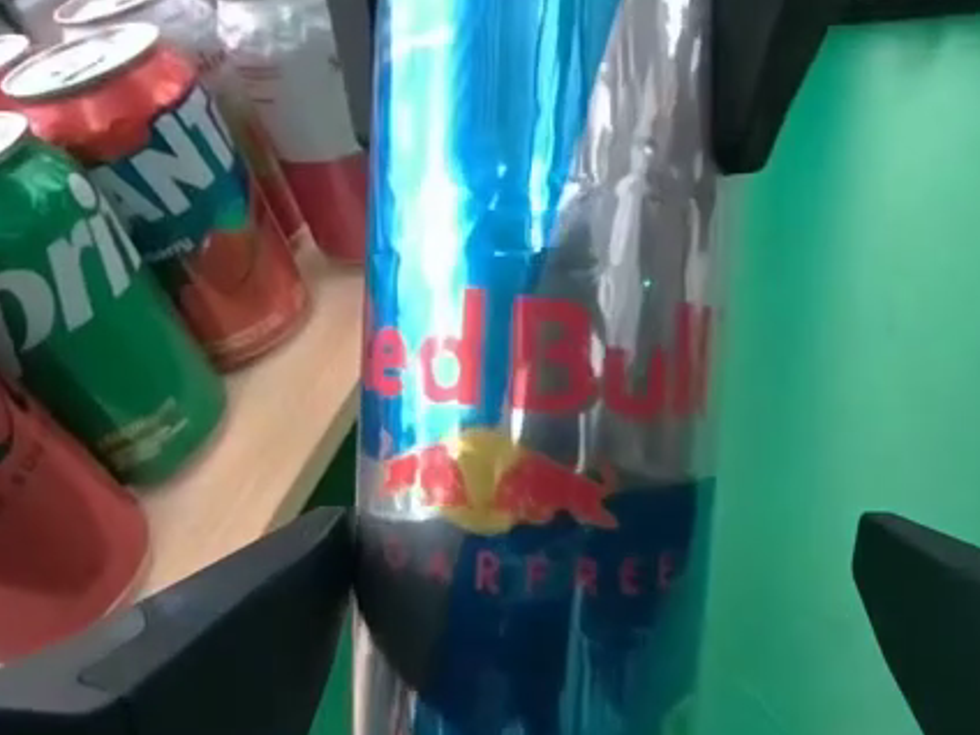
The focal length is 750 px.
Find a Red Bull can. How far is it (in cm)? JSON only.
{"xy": [544, 280], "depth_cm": 8.1}
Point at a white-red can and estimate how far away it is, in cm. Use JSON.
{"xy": [266, 31], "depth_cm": 27.4}
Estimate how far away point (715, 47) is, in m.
0.086
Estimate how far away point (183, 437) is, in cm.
27.6
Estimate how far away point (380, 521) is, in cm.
9.3
